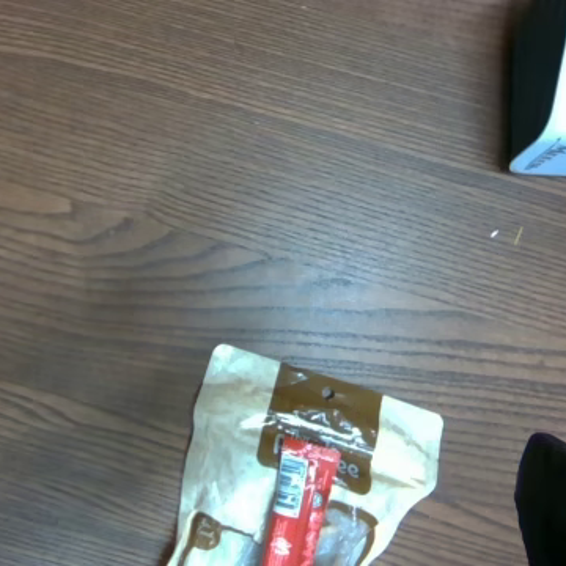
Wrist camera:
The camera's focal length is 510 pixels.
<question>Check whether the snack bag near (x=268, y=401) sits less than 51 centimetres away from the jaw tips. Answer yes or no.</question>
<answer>yes</answer>
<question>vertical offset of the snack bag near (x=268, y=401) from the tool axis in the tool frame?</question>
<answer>down 13.3 centimetres</answer>
